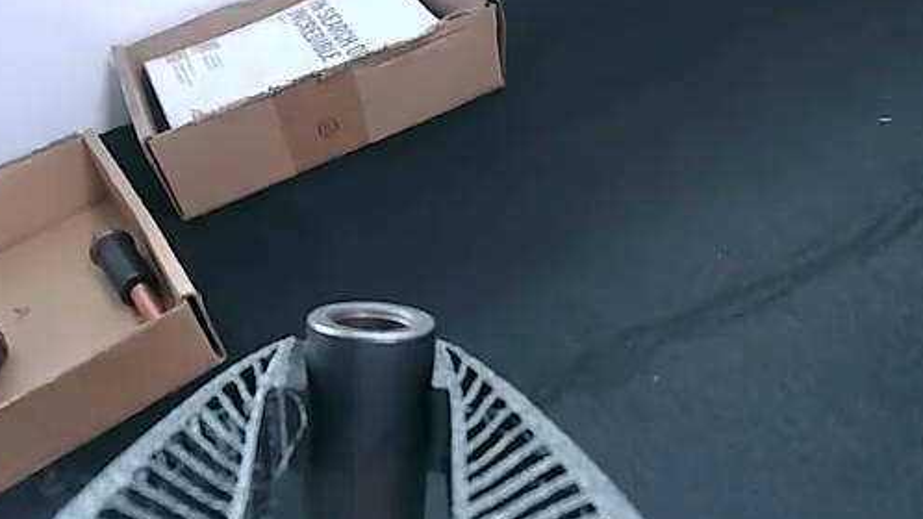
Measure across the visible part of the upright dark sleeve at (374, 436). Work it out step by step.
Actual size ≈ 1.9 cm
Edge pixels: (310, 436), (432, 436)
Apparent size = 432 - 310 = 122 px
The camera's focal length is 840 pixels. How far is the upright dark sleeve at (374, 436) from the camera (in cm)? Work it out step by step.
Distance from the camera = focal length · actual size / apparent size = 840 · 1.9 / 122 = 13.1 cm
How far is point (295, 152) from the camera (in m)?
0.430
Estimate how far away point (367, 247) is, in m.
0.393
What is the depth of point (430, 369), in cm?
12.9
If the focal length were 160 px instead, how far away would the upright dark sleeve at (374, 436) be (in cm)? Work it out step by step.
Distance from the camera = focal length · actual size / apparent size = 160 · 1.9 / 122 = 2.5 cm
